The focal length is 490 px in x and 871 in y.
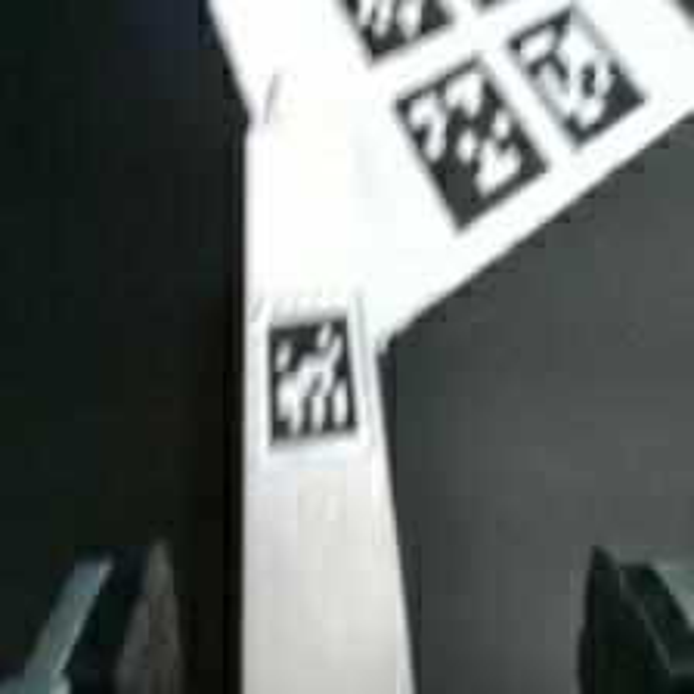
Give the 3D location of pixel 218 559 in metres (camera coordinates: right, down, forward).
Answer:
(-0.034, 0.032, 0.126)

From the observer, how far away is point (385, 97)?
20.2cm

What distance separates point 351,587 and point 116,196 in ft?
0.411

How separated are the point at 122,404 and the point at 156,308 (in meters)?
0.021

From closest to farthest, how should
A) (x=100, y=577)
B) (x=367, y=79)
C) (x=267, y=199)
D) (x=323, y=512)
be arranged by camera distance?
(x=100, y=577) < (x=323, y=512) < (x=267, y=199) < (x=367, y=79)

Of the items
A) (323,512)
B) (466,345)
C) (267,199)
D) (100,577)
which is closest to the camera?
(100,577)

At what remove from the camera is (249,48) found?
0.207 m

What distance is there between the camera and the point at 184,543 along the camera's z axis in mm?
127

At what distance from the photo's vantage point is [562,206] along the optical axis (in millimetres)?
185

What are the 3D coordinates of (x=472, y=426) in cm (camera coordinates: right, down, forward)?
(3.6, 1.4, 14.7)

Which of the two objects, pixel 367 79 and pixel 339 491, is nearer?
pixel 339 491

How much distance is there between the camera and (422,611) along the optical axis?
0.409ft

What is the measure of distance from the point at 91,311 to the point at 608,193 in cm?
18.6

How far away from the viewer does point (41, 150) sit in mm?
177

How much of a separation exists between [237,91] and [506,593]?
0.145m

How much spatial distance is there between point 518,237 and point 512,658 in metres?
0.088

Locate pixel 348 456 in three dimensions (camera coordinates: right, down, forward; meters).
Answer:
(-0.001, 0.014, 0.104)

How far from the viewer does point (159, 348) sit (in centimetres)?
14.9

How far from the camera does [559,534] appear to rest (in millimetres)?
136

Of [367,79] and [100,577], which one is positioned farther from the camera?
[367,79]

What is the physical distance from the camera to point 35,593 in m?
0.120

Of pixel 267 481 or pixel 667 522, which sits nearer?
pixel 267 481

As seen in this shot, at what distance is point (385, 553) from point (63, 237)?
0.129 meters
